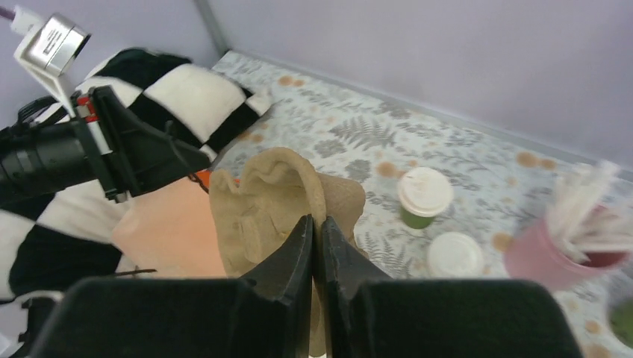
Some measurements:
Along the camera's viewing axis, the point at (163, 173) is 329 millimeters out.
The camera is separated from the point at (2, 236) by 503 millimeters.
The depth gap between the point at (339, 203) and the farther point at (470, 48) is 441 millimeters.
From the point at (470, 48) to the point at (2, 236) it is 857 millimeters.
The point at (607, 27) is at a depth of 472 millimeters.
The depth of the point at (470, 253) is 552 millimeters.
